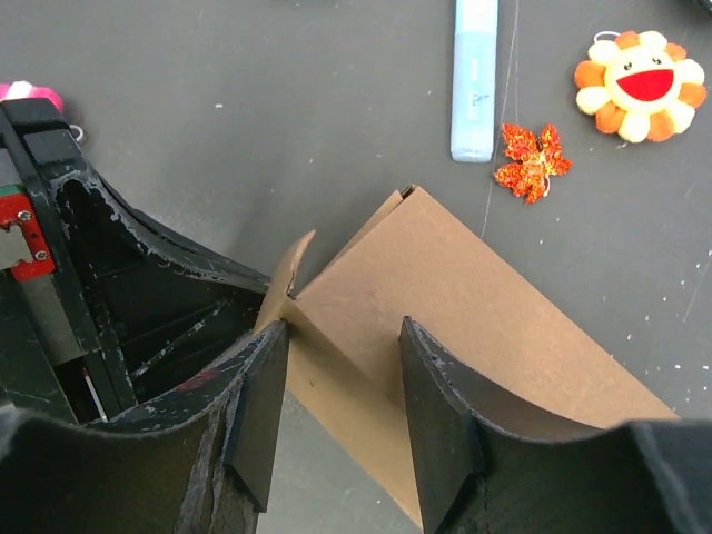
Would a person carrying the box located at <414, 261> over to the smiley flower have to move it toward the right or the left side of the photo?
right
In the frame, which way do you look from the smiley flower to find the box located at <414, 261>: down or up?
down
